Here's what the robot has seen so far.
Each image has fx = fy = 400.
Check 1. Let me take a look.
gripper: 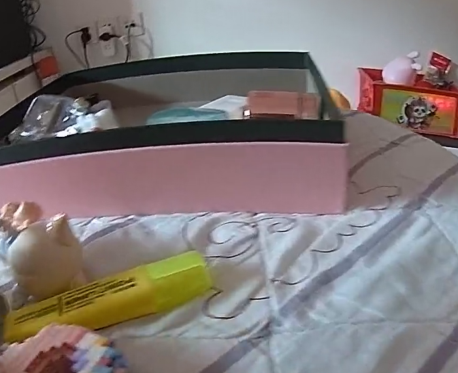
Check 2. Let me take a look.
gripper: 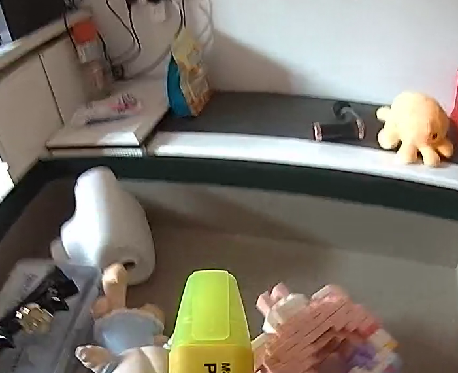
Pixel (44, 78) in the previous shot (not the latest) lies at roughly one thousand three hundred twelve millimetres from the camera.
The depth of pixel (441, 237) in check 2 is two hundred ten millimetres.
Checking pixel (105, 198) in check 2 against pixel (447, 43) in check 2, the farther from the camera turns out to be pixel (447, 43) in check 2.
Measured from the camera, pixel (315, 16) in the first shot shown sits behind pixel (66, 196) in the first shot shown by one thousand twenty-one millimetres.
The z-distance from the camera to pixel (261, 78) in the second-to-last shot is four hundred thirty-six millimetres.
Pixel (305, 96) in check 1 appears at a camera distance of three hundred three millimetres.
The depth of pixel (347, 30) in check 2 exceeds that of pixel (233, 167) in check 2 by eight hundred twenty-three millimetres.
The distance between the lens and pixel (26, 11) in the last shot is nine hundred fifty-four millimetres.
